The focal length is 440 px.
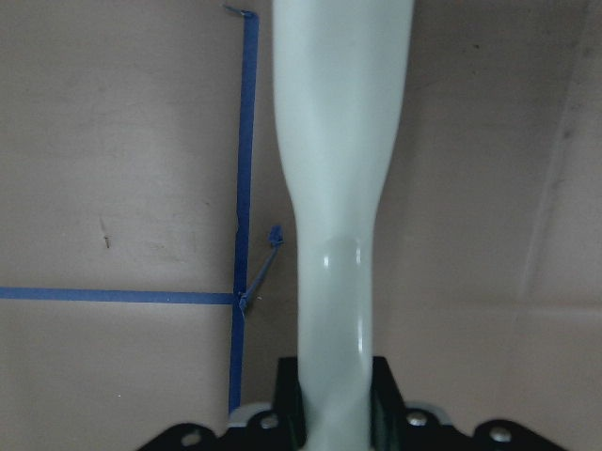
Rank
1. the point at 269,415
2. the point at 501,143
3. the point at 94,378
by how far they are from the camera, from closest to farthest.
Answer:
the point at 269,415 < the point at 501,143 < the point at 94,378

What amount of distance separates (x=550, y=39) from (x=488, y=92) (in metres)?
0.056

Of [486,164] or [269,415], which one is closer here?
[269,415]

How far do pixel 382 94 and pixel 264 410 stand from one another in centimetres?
9.4

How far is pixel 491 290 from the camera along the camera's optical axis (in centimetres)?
36.9

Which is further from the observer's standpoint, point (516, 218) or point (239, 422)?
point (516, 218)

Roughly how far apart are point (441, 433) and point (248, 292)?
10.15 inches

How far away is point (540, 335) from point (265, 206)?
0.267 m

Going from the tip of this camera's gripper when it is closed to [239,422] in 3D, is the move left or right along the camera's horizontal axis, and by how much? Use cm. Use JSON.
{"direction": "left", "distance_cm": 2.9}

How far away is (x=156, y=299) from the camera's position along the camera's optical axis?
351 millimetres

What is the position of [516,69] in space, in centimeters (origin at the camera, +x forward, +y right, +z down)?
(32.0, 15.7, -11.6)

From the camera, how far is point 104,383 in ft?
1.210

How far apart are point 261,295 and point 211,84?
0.167 metres

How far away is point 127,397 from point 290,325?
15.4cm

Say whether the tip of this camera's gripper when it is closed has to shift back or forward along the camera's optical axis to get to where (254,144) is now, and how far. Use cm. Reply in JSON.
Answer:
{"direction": "forward", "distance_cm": 16.2}

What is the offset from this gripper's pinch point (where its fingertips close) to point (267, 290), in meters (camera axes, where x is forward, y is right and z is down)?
(0.196, -0.042, -0.006)

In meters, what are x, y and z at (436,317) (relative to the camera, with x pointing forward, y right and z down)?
(0.372, 0.114, 0.077)

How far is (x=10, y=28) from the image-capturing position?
28.9 centimetres

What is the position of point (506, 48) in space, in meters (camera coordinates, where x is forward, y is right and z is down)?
(0.316, 0.147, -0.130)

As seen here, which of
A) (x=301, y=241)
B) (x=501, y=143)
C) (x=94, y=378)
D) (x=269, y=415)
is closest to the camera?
(x=269, y=415)

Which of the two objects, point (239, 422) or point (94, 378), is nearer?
point (239, 422)

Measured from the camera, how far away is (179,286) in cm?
34.9

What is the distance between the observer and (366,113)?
125 millimetres

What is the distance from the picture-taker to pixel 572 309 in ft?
1.242

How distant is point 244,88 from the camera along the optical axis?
1.020 ft

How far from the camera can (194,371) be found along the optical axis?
0.371 meters

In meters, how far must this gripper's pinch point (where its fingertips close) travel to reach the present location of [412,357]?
0.243
